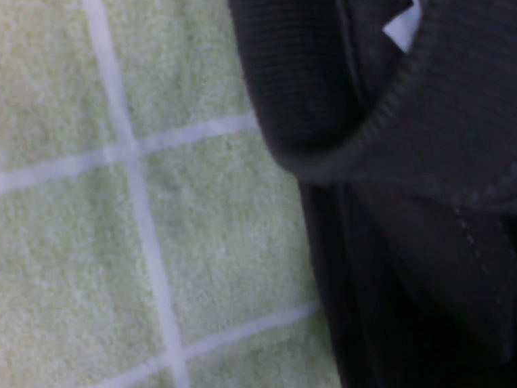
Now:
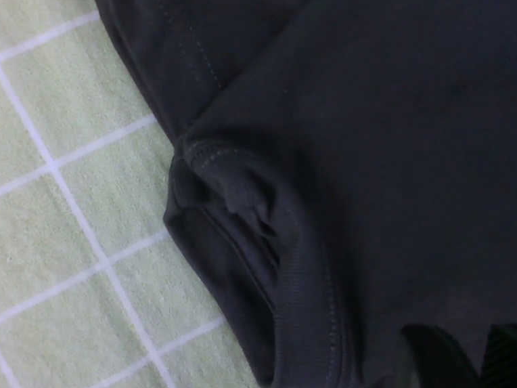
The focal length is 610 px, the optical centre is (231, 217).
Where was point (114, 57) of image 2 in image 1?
out of view
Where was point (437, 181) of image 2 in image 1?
out of view
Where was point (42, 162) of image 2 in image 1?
out of view
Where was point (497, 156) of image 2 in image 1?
out of view
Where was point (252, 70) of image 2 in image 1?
out of view
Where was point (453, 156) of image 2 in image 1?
out of view
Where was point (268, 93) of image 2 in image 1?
out of view
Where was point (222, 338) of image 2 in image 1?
[302, 342]
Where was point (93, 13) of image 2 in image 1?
out of view
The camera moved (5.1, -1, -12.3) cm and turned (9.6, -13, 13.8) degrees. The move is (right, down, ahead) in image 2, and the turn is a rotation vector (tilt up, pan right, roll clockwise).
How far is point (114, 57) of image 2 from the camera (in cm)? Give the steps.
Match in image 1: out of view, so can't triangulate
Depth: about 21.2 cm
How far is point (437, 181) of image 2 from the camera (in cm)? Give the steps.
Match in image 1: out of view, so can't triangulate
Depth: about 21.4 cm
